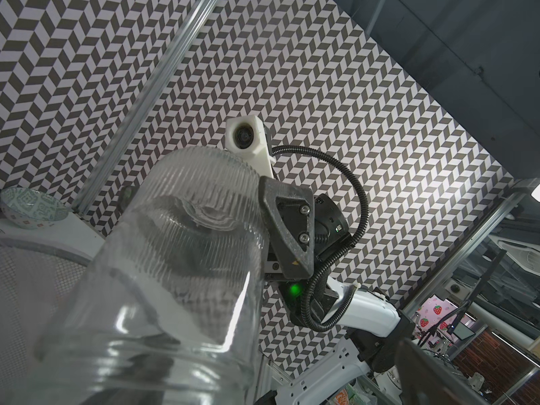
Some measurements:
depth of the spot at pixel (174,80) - 0.700 metres.
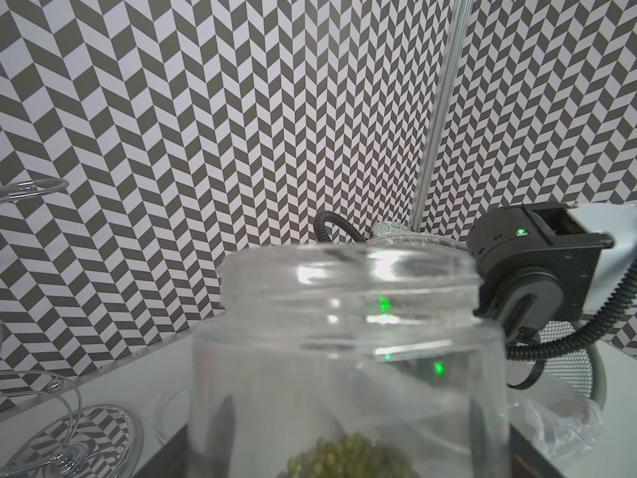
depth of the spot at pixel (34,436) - 0.382 metres.
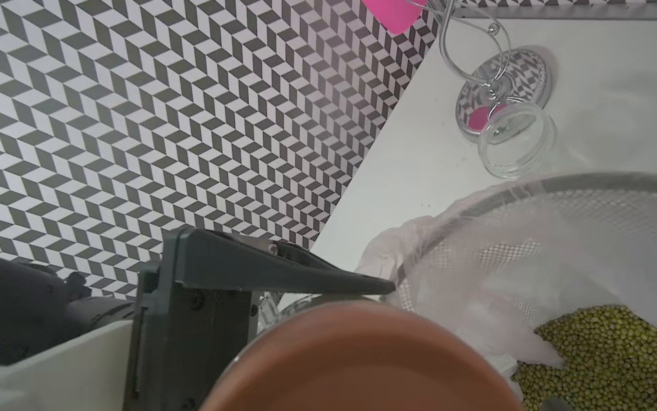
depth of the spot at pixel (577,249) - 0.190 metres.
